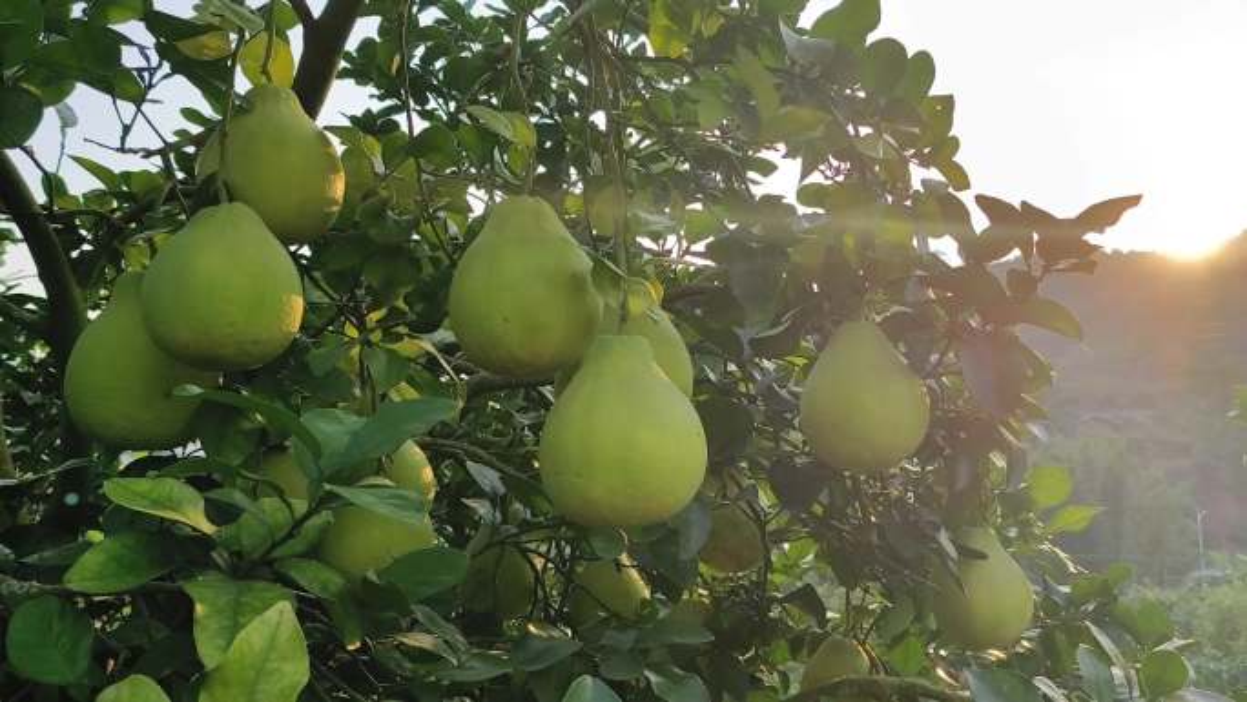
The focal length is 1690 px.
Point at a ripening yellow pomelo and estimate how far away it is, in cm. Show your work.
Position in the image: (620, 440)
Endpoints: (620, 526), (622, 336)
Size in pixels = sqrt((622 - 620)**2 + (526 - 336)**2) = 190 px
Real size ~ 16.9 cm
Distance = focal length * real size / size in pixels = 1690 * 16.9 / 190 = 150.3 cm
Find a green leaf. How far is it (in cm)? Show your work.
Position in the image: (259, 409)
Endpoints: (179, 385), (319, 445)
Size in pixels = sqrt((319 - 179)**2 + (445 - 385)**2) = 152 px
Real size ~ 12.1 cm
Distance = focal length * real size / size in pixels = 1690 * 12.1 / 152 = 134.5 cm
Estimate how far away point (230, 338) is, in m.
1.52
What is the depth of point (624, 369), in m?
1.52
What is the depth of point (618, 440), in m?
1.49
